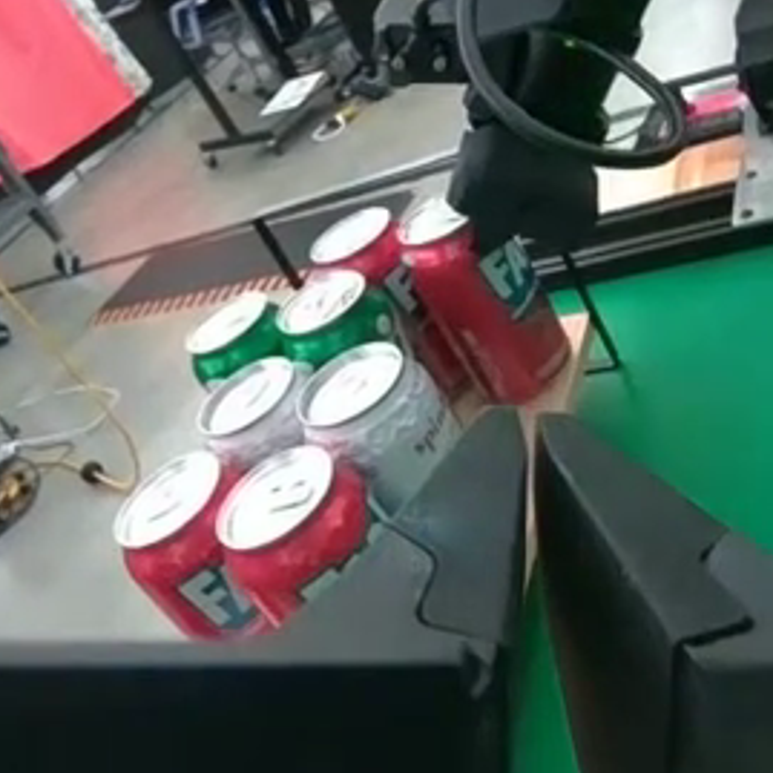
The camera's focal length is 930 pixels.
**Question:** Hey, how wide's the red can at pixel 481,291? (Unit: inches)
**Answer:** I'd estimate 2.4 inches.

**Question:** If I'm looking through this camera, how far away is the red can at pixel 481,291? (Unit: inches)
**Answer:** It's about 20.2 inches away.

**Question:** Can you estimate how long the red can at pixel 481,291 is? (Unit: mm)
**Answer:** My estimate is 126 millimeters.

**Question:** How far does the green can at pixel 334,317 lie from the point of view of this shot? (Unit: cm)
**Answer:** Approximately 48.1 centimeters.

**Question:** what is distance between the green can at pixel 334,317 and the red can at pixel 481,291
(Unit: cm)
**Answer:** Best guess: 8.5 centimeters.

